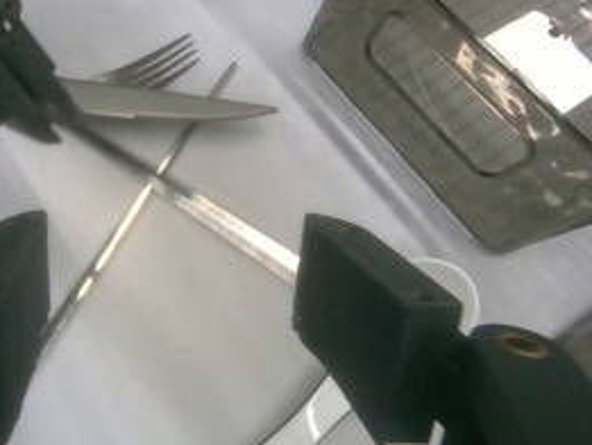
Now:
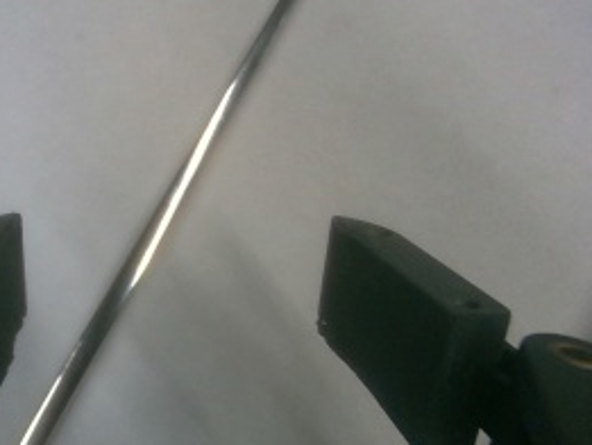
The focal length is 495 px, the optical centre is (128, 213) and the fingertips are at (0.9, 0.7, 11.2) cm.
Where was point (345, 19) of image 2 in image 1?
[203, 173]
